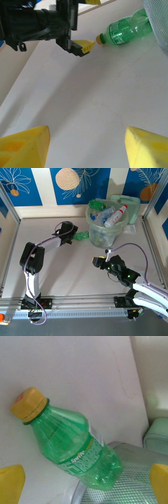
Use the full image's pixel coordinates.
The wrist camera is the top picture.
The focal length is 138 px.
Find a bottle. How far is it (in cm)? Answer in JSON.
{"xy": [128, 29], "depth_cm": 32.5}
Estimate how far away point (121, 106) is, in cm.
28.9
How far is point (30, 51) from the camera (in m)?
0.795
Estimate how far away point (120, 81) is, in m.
0.323
